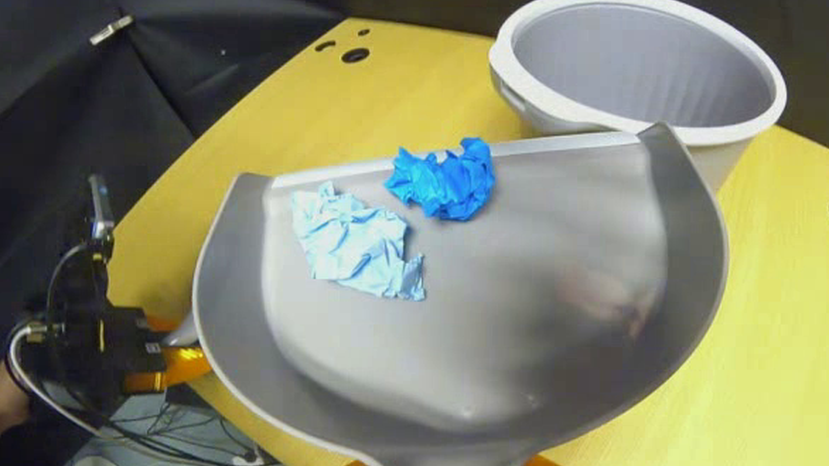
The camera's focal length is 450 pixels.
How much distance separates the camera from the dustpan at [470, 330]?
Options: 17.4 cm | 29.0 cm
17.4 cm
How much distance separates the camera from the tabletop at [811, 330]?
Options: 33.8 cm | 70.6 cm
33.8 cm
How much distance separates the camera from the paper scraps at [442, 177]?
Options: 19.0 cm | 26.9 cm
19.0 cm
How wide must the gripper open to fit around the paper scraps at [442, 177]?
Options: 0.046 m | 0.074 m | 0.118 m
0.046 m
